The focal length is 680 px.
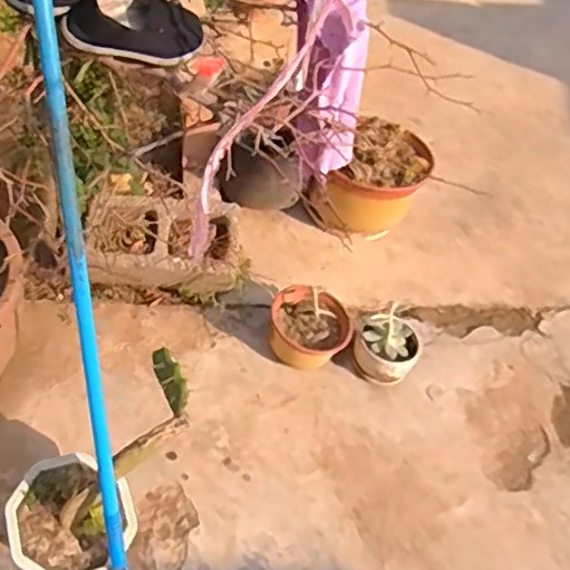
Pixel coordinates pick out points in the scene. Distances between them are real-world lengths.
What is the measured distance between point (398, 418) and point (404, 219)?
599 mm

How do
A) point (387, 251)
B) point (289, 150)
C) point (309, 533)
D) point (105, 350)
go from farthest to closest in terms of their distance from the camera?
point (387, 251), point (105, 350), point (309, 533), point (289, 150)

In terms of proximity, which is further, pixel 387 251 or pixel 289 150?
pixel 387 251

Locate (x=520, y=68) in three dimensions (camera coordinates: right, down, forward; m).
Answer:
(0.787, -0.760, 2.496)

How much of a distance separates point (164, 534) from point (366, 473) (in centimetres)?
44.0

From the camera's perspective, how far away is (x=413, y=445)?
160.4 centimetres

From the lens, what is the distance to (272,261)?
1.766m

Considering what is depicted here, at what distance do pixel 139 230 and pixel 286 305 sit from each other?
377 millimetres

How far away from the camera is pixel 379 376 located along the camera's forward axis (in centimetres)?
161.7

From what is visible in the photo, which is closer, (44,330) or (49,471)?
(49,471)

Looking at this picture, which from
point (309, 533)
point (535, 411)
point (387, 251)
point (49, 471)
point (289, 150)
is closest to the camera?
point (289, 150)

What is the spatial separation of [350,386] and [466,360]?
297 mm

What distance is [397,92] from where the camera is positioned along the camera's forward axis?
2.497m

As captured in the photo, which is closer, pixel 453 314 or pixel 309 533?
pixel 309 533

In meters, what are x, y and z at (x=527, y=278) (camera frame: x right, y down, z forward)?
(0.599, -0.033, 1.946)

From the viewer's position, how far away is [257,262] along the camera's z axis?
1.733 meters

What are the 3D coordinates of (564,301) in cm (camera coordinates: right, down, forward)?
(67.2, 2.4, 191.4)

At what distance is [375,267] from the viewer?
188.5cm

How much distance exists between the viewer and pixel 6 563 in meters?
1.205

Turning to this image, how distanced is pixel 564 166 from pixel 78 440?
66.35 inches

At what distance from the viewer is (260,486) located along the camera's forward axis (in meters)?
1.447

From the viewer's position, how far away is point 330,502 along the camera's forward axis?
1.465 meters

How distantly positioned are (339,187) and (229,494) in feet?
2.564
